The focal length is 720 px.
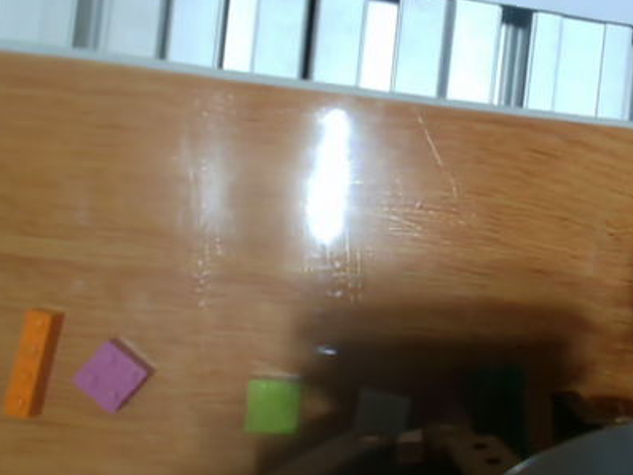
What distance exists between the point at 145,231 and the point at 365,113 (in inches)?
3.14

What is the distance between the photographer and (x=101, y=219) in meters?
0.235

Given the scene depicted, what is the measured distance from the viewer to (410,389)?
23.1 centimetres

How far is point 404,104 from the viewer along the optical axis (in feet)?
0.773

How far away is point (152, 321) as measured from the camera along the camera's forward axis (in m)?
0.233

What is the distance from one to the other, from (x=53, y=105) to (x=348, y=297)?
11.1 cm

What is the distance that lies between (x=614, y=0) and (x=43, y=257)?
0.670 ft

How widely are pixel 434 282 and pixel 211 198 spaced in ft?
0.252

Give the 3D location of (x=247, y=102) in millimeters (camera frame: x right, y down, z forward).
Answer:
(-22, -43, 237)

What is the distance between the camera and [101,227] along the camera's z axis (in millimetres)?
235

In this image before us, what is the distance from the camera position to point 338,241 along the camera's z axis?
23.3 cm

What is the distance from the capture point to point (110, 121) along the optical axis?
0.236 meters

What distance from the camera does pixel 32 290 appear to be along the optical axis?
23.4cm

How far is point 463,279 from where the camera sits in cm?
23.2

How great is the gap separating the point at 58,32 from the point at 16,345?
0.099 m

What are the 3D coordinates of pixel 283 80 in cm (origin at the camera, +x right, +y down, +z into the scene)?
(-1.1, -5.1, 23.8)

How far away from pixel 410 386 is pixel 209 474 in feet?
0.225

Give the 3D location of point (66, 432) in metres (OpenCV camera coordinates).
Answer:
(-0.077, 0.060, 0.232)
